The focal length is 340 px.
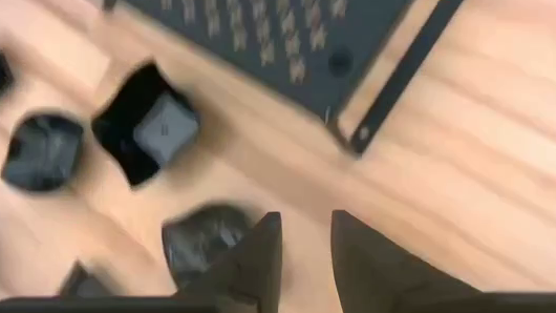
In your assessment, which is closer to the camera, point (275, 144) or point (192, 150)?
point (275, 144)

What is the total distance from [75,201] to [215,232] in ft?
0.575

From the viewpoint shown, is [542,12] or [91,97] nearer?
[542,12]

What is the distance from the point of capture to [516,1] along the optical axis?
25.1 cm

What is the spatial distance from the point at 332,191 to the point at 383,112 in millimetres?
74

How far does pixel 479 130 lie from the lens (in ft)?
0.808

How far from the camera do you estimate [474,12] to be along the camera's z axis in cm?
25.9

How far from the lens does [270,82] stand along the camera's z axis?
0.151m

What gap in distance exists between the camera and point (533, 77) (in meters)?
0.241

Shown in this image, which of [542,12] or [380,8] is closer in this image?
[380,8]

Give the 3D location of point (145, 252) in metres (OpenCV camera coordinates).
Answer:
(-0.123, 0.089, 0.311)

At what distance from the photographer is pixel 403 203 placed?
0.254 metres

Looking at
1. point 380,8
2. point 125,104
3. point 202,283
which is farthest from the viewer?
point 125,104

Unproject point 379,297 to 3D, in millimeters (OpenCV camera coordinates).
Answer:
(21, 29, 70)

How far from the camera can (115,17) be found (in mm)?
362

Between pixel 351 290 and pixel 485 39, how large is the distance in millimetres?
247

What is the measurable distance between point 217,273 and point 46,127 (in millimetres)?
352

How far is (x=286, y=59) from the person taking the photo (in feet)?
0.491

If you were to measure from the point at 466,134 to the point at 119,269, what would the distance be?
1.053 ft

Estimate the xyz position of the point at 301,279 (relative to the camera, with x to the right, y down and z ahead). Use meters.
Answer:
(0.019, 0.098, 0.267)

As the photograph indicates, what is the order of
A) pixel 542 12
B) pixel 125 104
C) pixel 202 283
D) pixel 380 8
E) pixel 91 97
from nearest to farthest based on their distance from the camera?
pixel 202 283, pixel 380 8, pixel 542 12, pixel 125 104, pixel 91 97

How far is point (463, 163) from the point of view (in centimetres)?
24.6

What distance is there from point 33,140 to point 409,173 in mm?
356
